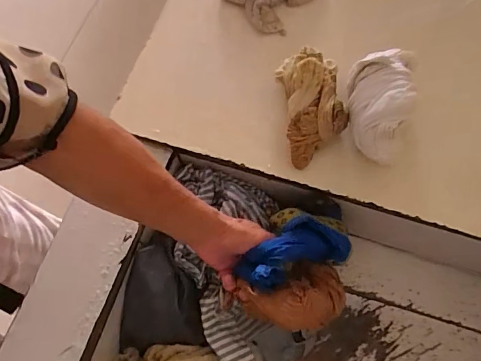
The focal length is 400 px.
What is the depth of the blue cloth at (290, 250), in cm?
47.0
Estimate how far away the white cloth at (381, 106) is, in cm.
48.6
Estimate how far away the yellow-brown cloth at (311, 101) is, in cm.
50.6
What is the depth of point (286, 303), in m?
0.455
